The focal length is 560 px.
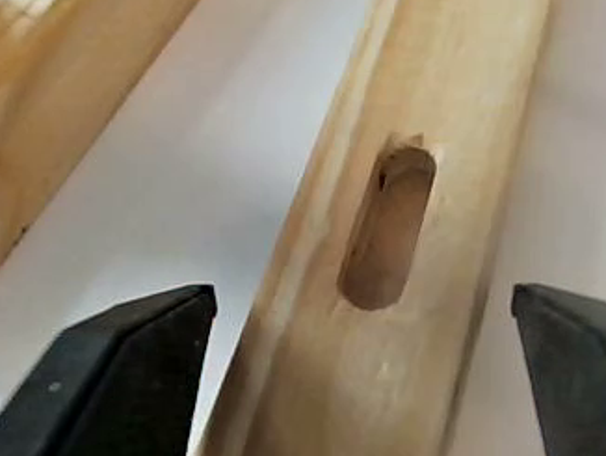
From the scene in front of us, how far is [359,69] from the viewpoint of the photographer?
0.388 ft

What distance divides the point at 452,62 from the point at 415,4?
0.018 meters

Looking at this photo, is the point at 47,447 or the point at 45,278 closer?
the point at 47,447

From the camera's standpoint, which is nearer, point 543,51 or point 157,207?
point 543,51

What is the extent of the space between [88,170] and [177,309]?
7.8 cm

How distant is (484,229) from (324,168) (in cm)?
3.2

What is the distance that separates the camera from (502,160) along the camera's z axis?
106 millimetres

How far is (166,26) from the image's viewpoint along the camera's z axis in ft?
0.535

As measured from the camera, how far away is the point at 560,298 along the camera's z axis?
0.264 feet

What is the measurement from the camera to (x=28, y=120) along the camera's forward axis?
5.25 inches

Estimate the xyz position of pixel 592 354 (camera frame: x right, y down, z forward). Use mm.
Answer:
(36, 16, 66)

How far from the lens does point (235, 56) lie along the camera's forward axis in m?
0.161

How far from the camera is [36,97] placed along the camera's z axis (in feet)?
0.437

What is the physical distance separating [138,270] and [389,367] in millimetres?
69

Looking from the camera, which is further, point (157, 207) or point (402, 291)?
point (157, 207)

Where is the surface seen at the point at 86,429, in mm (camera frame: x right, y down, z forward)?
(-23, 22, 64)

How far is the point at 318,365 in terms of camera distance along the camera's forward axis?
0.298 ft

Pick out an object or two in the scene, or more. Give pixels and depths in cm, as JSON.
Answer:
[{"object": "loose leg", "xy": [389, 228], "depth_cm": 11.0}]
